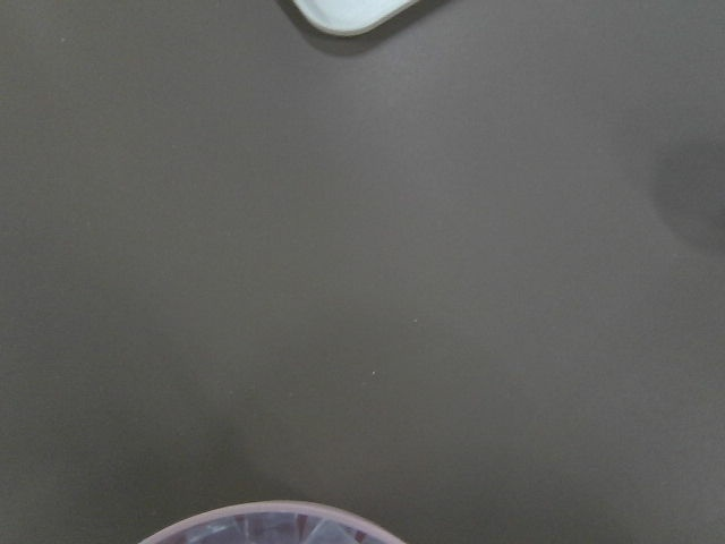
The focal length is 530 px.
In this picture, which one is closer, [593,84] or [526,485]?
[526,485]

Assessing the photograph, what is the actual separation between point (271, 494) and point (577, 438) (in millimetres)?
184

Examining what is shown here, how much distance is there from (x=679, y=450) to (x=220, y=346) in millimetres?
283

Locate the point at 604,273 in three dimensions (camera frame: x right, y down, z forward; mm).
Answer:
(152, -1, 333)

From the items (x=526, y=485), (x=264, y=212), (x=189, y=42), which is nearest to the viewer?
(x=526, y=485)

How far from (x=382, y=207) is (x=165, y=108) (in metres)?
0.160

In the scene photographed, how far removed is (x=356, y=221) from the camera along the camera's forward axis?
0.338m

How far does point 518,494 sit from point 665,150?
0.241 meters

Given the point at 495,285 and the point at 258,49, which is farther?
the point at 258,49

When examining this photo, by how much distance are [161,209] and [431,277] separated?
178mm

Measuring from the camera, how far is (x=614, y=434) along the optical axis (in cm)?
31.5

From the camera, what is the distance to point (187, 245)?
33.5 cm

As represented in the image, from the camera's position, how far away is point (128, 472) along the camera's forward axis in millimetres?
310

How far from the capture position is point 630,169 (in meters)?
0.345

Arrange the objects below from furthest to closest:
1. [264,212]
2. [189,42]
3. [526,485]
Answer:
[189,42] → [264,212] → [526,485]

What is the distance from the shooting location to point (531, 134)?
0.349m

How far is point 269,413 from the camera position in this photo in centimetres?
31.7

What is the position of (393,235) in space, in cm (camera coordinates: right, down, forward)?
(2.0, -2.6, 33.6)

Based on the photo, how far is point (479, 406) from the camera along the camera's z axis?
12.52 inches

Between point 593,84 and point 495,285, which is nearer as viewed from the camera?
point 495,285

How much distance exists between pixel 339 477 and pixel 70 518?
0.518 ft

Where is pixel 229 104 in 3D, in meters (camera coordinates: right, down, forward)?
(-0.089, -0.114, 0.352)

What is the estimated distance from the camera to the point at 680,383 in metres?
0.320
